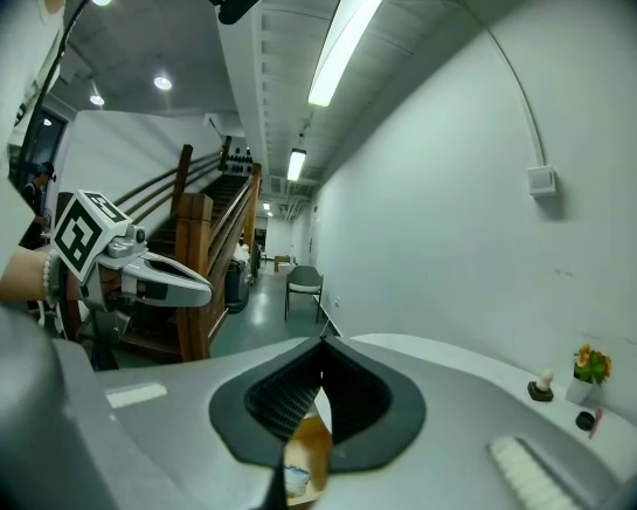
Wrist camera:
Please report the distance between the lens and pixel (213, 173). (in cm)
376.2 centimetres.
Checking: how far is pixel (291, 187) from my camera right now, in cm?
379.3 centimetres.
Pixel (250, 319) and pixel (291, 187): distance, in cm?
289.2 centimetres.
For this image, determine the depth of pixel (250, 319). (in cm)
207.8 centimetres.
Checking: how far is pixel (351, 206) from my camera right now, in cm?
175.3 centimetres.
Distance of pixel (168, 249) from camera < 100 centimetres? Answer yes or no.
No.
